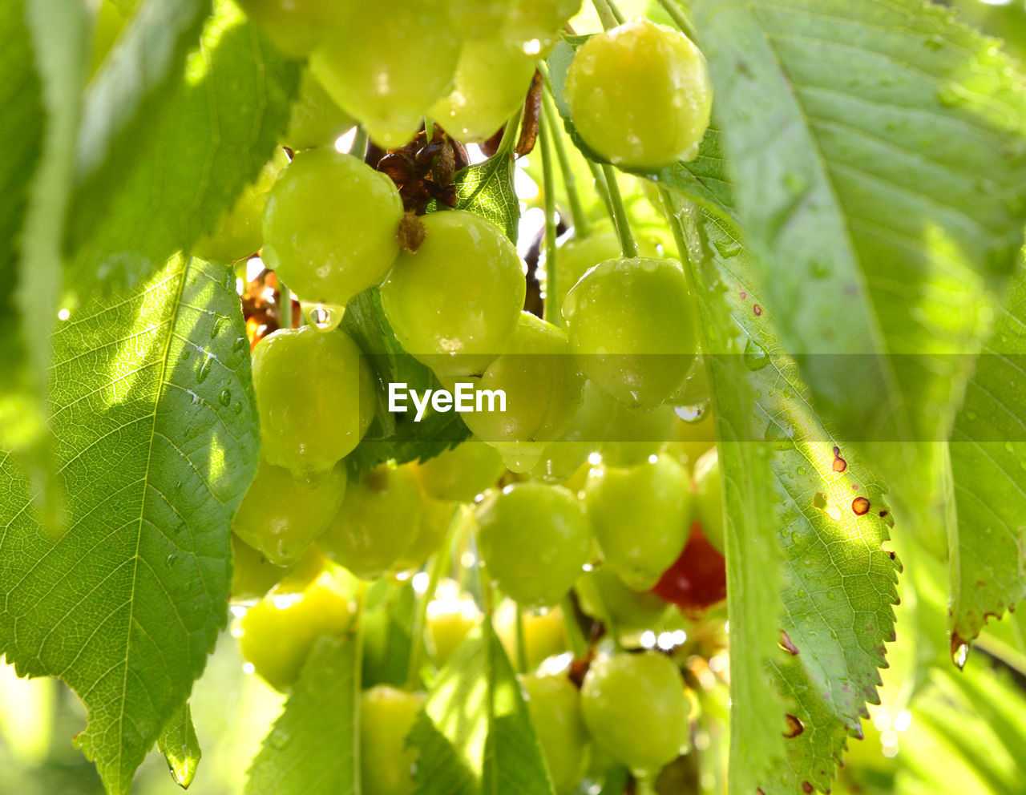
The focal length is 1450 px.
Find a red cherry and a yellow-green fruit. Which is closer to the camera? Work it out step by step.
Red cherry: at (695, 575), depth ≈ 24.2 cm
Yellow-green fruit: at (455, 295), depth ≈ 15.2 cm
Comparison: 15.2 < 24.2
Closer to the camera: yellow-green fruit
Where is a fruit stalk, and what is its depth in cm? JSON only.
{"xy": [619, 213], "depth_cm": 17.4}
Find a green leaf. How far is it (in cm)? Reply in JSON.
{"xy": [490, 192], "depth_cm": 17.6}
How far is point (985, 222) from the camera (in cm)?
12.1
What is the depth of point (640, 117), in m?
0.145
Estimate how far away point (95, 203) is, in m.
0.118
